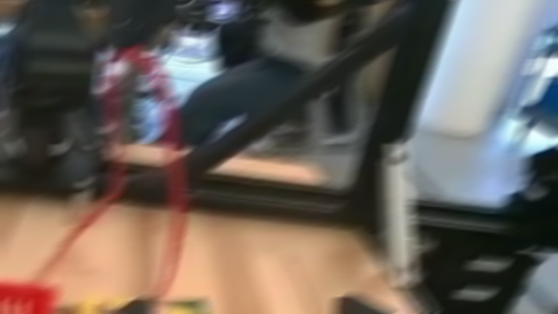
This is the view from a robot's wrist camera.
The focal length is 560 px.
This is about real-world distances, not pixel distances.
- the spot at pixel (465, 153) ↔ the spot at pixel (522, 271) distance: 3.31 metres
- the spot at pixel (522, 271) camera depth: 0.71 metres
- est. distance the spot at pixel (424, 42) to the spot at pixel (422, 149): 3.25 metres
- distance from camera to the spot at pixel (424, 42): 0.58 metres
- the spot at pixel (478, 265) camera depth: 0.70 metres
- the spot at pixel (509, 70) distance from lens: 3.98 metres
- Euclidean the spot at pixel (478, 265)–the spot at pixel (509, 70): 3.58 metres
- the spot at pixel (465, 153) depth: 3.89 metres
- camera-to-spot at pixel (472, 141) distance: 4.22 metres
